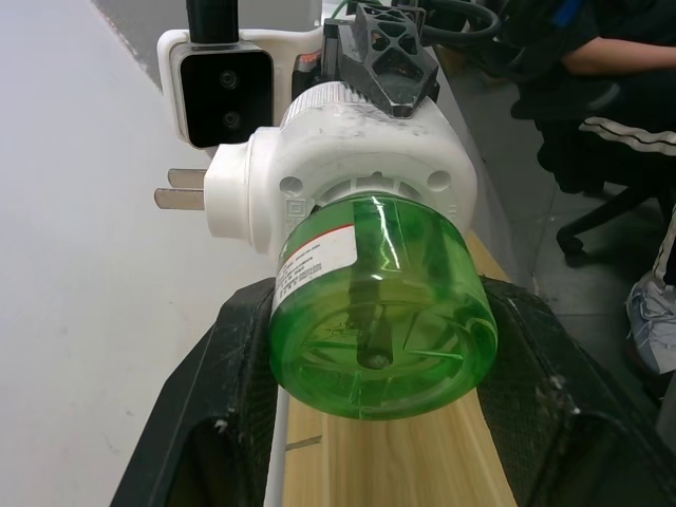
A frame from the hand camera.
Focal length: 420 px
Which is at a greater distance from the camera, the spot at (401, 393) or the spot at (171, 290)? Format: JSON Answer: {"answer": "spot at (171, 290)"}
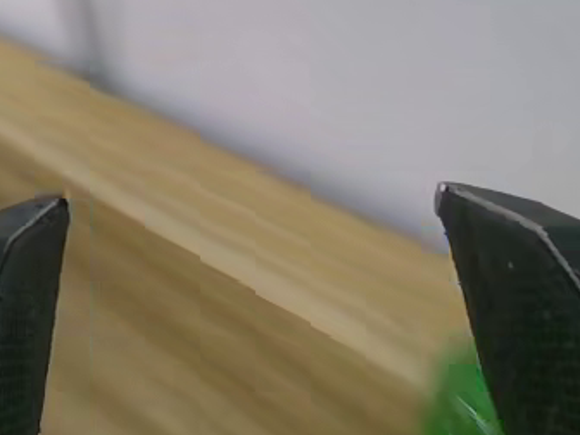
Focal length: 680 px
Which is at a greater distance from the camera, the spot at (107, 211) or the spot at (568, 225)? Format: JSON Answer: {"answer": "spot at (107, 211)"}
